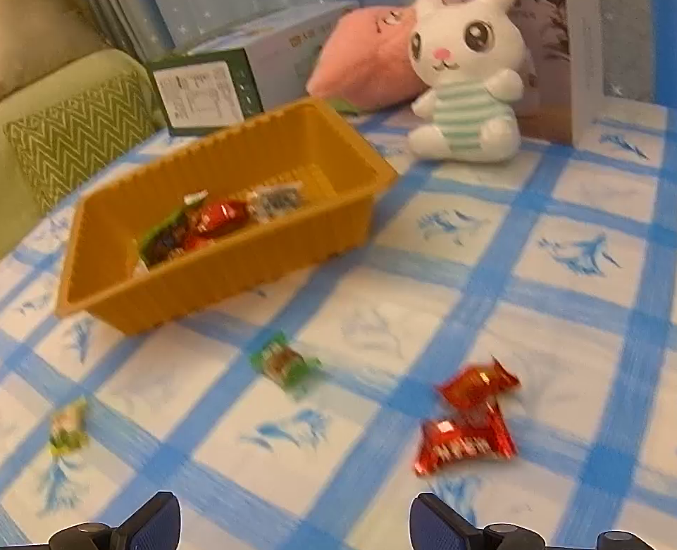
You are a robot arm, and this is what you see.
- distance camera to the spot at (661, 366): 280mm
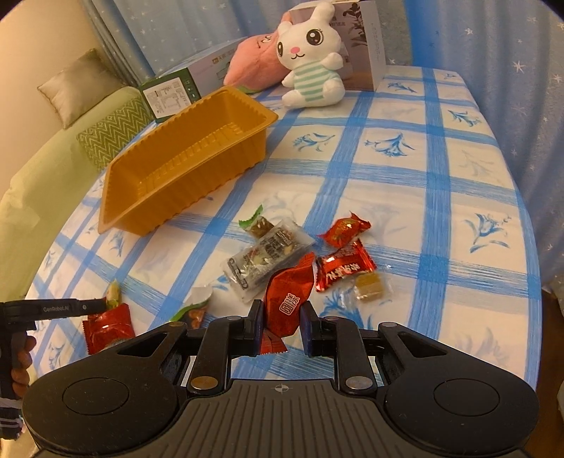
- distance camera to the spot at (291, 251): 235mm
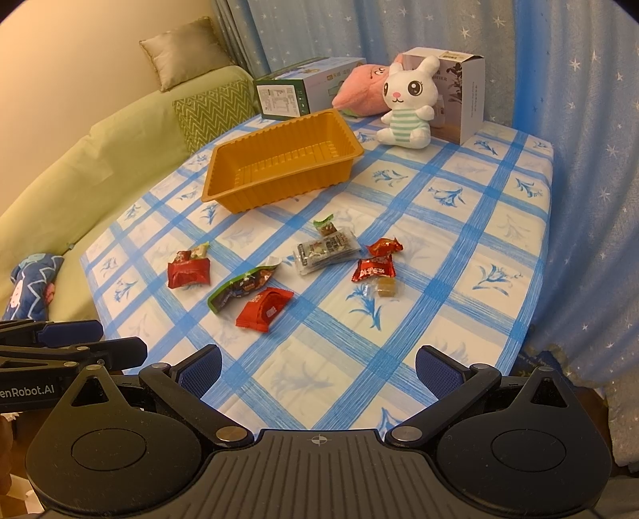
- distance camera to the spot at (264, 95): 712mm
